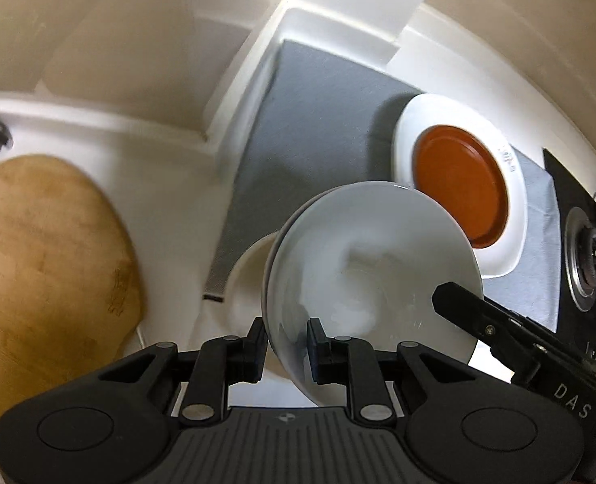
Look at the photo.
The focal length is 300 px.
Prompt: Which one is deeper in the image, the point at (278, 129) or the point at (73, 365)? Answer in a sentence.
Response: That's the point at (278, 129).

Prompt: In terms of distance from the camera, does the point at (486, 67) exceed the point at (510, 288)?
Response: Yes.

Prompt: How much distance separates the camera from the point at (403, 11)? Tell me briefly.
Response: Maybe 24.4 cm.

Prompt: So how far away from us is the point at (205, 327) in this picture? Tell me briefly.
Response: Approximately 24.1 cm.

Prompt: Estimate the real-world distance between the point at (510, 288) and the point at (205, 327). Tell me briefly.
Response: 35.2 cm

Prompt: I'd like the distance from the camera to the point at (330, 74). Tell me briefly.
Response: Around 29.4 cm.

